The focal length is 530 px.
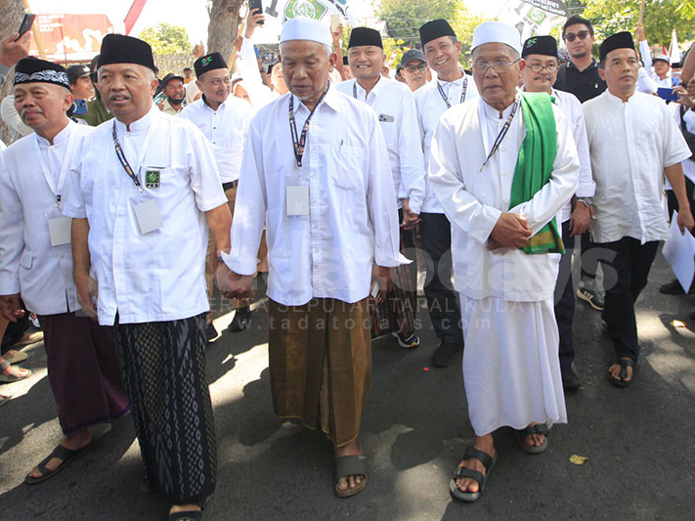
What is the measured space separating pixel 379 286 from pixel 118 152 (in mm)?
1466

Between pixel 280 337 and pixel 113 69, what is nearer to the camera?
pixel 113 69

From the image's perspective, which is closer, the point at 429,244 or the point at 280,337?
the point at 280,337

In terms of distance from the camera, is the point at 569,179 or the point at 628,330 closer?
the point at 569,179

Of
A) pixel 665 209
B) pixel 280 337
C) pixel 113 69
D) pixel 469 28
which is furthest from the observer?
pixel 469 28

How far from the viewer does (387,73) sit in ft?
31.1

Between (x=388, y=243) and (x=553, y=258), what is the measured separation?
852mm

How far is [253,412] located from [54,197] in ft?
5.84

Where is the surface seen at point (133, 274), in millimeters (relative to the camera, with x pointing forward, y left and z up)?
(2419, 978, -63)

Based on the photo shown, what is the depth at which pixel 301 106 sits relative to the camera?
271cm

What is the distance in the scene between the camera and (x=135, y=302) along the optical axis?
2423mm

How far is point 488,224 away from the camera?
2.55m

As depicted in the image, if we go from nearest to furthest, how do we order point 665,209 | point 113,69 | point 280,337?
point 113,69
point 280,337
point 665,209

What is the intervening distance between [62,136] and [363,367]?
2.11 m

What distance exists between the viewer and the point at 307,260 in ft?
8.81

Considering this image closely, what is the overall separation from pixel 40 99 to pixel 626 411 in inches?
149

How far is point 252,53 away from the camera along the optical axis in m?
6.99

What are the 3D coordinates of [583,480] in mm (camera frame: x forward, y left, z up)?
(2656, -1179, -1101)

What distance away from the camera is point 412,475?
2.80 metres

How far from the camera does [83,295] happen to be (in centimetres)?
266

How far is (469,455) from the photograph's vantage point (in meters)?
2.77

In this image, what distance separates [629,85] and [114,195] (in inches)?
125

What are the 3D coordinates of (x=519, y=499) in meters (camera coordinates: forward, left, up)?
(2.56, -0.83, -1.16)
